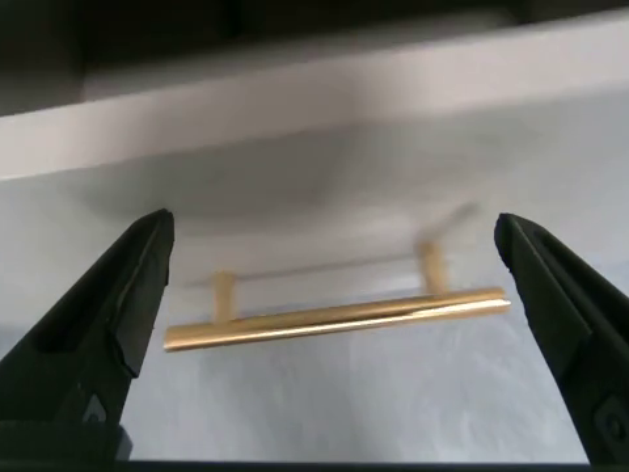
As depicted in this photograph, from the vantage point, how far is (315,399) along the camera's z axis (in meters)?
0.63

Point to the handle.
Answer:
[334, 319]

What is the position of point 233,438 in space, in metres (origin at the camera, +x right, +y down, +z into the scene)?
(-0.121, 0.302, 0.633)

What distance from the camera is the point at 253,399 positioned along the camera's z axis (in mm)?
643

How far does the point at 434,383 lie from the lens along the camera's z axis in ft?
2.05

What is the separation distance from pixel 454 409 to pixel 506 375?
0.296 feet

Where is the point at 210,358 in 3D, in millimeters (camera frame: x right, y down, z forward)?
(-163, 192, 665)

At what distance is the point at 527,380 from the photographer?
615 mm

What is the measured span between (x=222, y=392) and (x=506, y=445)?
41.7cm

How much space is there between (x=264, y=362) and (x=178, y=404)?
0.15m

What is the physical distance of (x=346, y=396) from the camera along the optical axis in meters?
0.63

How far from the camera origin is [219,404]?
0.65 m

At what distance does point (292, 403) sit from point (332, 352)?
0.311ft

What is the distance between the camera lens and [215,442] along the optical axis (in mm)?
634

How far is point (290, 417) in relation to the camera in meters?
0.63
